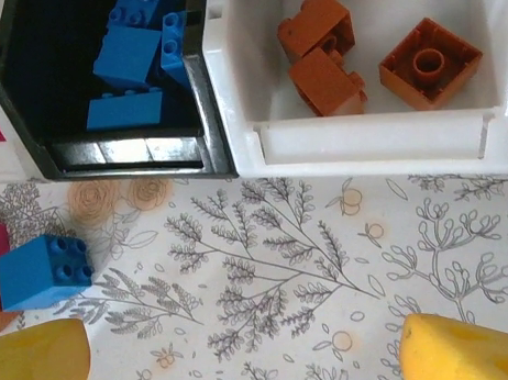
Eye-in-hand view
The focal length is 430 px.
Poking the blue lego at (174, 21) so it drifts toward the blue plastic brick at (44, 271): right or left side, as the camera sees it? right
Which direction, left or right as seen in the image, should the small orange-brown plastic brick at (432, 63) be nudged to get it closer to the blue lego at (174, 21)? left
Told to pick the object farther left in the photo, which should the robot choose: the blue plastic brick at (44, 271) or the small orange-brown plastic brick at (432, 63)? the blue plastic brick
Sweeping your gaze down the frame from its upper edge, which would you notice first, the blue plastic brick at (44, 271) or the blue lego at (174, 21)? the blue lego
